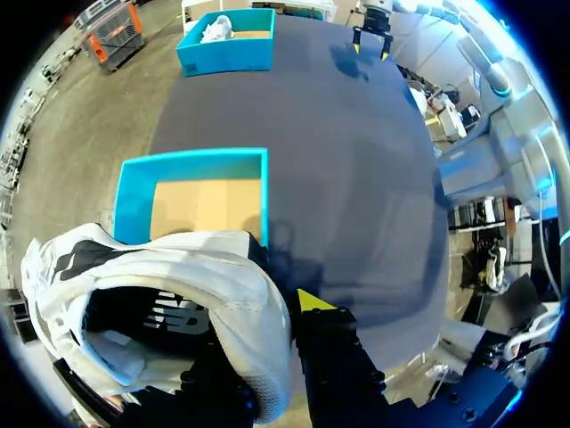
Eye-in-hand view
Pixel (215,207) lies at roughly 408 mm from the camera.
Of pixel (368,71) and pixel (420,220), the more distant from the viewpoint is pixel (368,71).
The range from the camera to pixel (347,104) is 501 mm.
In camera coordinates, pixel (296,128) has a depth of 465 mm.
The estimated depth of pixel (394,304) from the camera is 431 mm.
